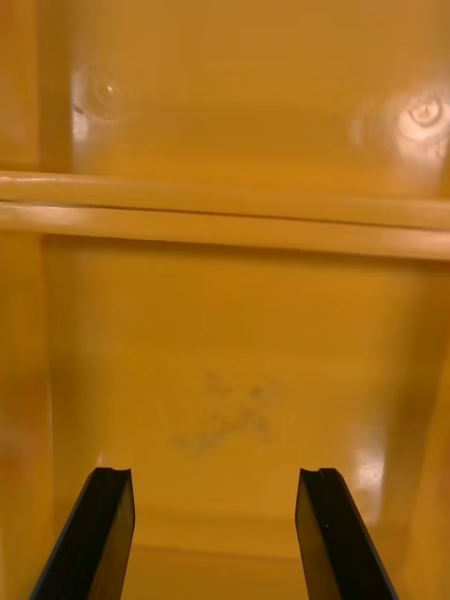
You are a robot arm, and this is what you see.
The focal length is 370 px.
> Tell which is farther away: the point at (270, 419) or the point at (236, 24).
The point at (270, 419).
> Tell which is farther away: the point at (132, 196) or the point at (333, 258).
The point at (333, 258).
> please estimate depth for the point at (255, 312)
272 mm.
